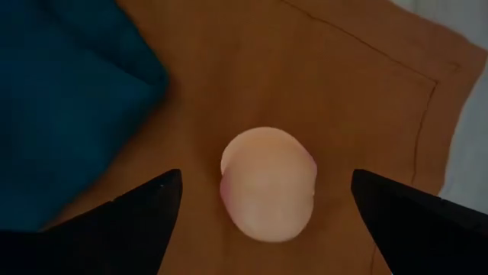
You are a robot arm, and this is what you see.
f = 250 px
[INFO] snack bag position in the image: Not in this picture.
[INFO] orange cloth in frame: 1.
